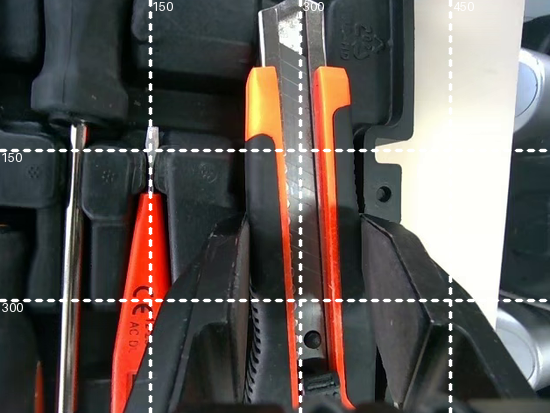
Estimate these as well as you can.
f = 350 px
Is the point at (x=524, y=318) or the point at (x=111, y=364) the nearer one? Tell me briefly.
The point at (x=111, y=364) is closest.
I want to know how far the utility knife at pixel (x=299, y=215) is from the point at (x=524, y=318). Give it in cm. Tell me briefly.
My estimate is 31.6cm.
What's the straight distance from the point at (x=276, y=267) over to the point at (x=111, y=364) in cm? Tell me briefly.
I get 5.1cm.
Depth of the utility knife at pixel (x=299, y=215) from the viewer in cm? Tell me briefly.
The utility knife at pixel (x=299, y=215) sits about 10.0cm away.
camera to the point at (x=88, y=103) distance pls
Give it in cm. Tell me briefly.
Somewhere near 8.6cm.
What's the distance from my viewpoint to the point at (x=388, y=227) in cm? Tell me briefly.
It's about 9.0cm away.
